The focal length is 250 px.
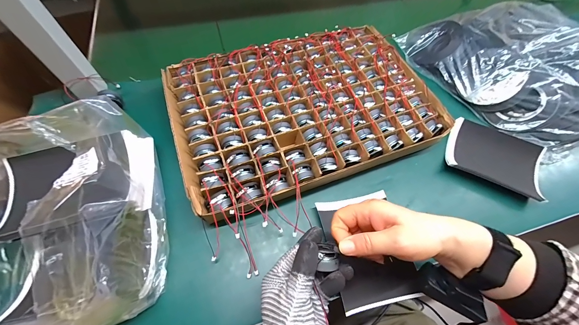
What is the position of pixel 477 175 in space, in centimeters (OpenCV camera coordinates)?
(29.3, 2.0, 38.2)

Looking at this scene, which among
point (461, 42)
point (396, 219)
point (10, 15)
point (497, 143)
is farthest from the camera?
point (461, 42)

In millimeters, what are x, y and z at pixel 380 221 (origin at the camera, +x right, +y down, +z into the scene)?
(92, 60, 249)

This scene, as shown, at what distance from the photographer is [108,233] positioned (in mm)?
238

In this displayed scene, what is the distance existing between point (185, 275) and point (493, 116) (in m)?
0.58

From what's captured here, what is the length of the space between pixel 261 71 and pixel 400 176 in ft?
0.97

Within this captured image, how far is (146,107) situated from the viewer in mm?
449

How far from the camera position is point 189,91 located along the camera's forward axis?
40.6 cm

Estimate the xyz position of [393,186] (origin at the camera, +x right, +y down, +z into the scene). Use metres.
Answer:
(0.165, 0.038, 0.389)

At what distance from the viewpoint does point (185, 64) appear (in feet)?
1.43

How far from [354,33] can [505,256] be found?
449 millimetres

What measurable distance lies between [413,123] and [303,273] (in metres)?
0.30

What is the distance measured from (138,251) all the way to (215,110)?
22.2cm

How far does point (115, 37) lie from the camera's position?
0.74m

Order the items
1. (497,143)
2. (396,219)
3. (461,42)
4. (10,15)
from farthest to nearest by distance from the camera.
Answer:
(461,42)
(497,143)
(10,15)
(396,219)

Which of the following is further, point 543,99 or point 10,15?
point 543,99

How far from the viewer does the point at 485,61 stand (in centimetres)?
45.4

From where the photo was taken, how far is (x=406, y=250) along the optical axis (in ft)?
0.74

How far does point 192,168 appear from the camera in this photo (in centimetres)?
36.0

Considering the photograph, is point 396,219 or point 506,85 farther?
point 506,85

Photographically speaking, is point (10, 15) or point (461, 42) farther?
point (461, 42)

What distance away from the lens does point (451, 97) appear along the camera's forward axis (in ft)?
1.59

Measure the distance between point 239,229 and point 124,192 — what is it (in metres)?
0.13
